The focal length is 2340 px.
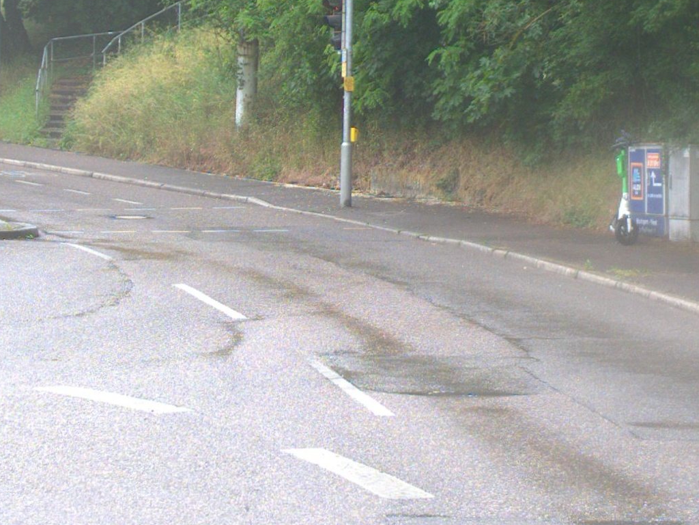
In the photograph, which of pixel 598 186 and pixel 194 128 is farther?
pixel 194 128

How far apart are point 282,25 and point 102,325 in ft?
74.3

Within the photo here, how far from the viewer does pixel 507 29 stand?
30.8 meters

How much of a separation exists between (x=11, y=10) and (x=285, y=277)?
3458 cm

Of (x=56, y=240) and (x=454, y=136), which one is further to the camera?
(x=454, y=136)

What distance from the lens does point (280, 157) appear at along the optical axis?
133 feet

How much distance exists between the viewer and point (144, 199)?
3573 centimetres

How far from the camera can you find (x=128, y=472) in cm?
1078

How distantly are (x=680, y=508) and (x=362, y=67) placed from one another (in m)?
23.5

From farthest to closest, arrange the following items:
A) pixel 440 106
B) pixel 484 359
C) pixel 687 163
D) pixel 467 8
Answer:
pixel 440 106 > pixel 467 8 > pixel 687 163 > pixel 484 359

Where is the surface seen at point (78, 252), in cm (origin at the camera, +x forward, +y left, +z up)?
(2521, 293, 11)

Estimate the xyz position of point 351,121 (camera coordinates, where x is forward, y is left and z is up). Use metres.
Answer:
(38.57, -0.03, 2.31)

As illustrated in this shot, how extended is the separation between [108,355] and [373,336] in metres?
2.20

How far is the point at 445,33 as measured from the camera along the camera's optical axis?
116 feet

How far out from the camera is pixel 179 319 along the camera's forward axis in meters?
18.6

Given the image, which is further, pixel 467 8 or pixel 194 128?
pixel 194 128

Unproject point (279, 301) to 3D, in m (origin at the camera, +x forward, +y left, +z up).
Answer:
(20.19, 0.60, -0.34)

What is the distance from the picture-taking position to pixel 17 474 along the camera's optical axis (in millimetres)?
10834

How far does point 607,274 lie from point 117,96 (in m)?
24.3

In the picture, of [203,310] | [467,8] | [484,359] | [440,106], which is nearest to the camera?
[484,359]

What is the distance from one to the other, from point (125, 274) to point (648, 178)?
6.86 metres

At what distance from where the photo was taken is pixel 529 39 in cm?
3741

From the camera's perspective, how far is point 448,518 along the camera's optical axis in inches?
384
